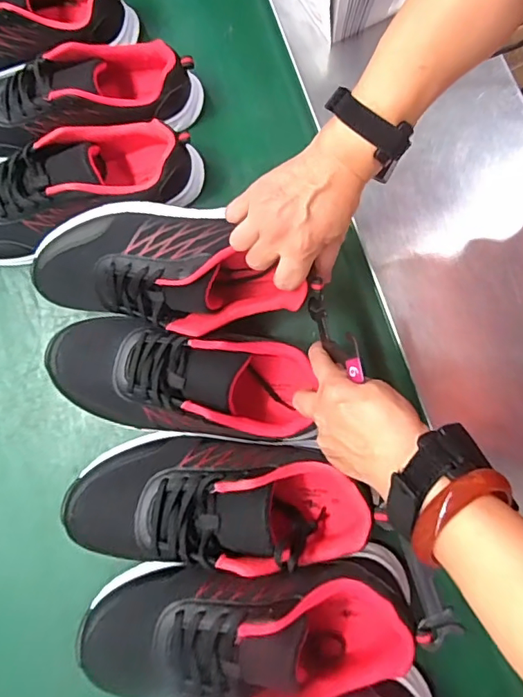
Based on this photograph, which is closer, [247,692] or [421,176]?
[247,692]

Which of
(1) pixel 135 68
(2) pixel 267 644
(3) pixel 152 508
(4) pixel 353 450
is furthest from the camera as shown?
(1) pixel 135 68

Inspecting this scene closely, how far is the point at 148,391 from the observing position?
0.467 meters

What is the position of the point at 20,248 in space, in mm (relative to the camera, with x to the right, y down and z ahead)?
(-235, -108, 515)

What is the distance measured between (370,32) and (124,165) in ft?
1.083

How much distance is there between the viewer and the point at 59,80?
19.24 inches

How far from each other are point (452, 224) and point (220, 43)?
0.361 metres

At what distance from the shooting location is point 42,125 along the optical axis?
0.488 metres

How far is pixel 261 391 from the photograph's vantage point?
1.664 feet

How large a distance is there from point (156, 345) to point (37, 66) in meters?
0.311

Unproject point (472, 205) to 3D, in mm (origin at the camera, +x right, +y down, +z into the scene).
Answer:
(230, -154, 487)

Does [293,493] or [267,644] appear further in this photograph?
[293,493]

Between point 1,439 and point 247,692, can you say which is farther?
point 1,439

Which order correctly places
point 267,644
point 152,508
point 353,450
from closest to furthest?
1. point 353,450
2. point 267,644
3. point 152,508

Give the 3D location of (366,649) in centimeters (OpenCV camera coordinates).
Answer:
(9.6, 23.9, 49.0)

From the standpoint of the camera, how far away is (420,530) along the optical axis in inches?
12.81

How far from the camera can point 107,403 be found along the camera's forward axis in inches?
19.57

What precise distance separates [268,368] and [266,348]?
1.36 inches

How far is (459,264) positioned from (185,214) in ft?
0.910

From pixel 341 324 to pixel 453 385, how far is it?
127mm

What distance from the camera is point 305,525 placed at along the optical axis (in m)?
0.478

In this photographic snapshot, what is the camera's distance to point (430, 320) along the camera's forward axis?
0.488 metres

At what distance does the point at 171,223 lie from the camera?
1.441ft
